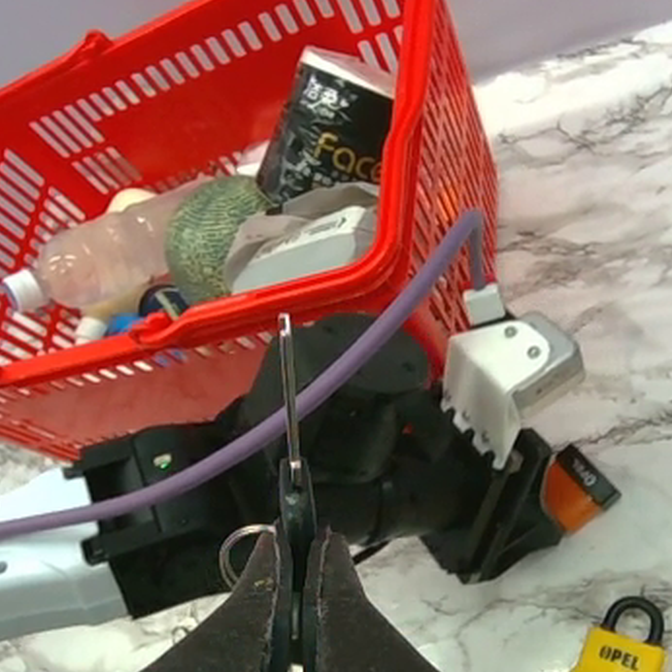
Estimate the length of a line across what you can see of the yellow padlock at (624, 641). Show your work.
Physical size ≈ 4.2 cm
Endpoints: (587, 641), (661, 641)
Size in the image = 661 − 587 = 74 px
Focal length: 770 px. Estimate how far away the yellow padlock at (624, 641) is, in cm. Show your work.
Depth = focal length × physical size ÷ size in the image = 770 × 4.2 ÷ 74 = 43.7 cm
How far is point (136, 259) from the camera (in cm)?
64.2
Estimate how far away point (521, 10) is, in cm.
66.9
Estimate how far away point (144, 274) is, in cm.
65.5
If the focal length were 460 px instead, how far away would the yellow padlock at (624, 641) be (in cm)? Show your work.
Depth = focal length × physical size ÷ size in the image = 460 × 4.2 ÷ 74 = 26.1 cm
